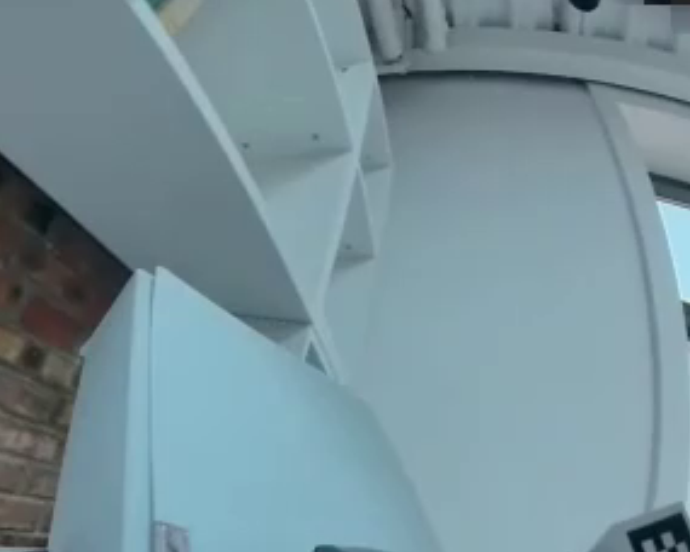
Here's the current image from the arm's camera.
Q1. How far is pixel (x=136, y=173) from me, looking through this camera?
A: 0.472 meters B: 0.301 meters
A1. B: 0.301 meters

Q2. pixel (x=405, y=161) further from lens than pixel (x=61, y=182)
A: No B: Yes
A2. B: Yes

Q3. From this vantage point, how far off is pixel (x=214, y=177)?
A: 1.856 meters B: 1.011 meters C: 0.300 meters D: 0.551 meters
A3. C: 0.300 meters

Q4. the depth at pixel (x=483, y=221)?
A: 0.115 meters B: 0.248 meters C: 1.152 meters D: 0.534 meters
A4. C: 1.152 meters

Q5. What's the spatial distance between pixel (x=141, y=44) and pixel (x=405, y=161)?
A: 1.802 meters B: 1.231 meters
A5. B: 1.231 meters

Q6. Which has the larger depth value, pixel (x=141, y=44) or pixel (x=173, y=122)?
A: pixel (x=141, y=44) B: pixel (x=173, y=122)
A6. B: pixel (x=173, y=122)

